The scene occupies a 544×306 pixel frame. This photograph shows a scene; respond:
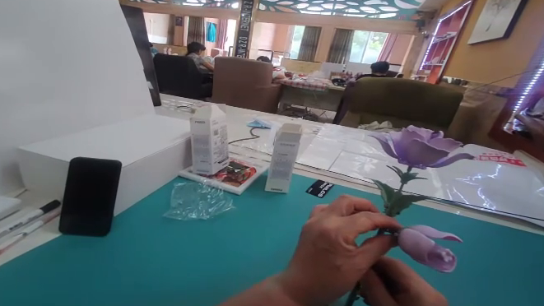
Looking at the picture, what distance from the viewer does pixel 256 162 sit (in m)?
0.802

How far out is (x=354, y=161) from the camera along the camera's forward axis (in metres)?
0.924

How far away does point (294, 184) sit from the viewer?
0.714 metres

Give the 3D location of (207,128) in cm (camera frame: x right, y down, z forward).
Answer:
(-15.6, -7.9, 62.5)

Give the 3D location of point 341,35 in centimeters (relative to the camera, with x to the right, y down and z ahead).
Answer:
(201.6, -449.3, 676.6)

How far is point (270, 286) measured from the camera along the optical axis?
10.75 inches

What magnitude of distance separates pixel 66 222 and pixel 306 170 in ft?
1.828

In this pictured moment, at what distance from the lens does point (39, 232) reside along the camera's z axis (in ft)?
1.619

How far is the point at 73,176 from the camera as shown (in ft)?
1.533

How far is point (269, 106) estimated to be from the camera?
3457 mm

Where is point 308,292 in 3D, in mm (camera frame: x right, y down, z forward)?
(33, 158, 263)

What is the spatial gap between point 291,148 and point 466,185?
72.9cm

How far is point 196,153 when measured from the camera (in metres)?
0.665

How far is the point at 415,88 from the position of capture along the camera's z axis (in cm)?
177.3
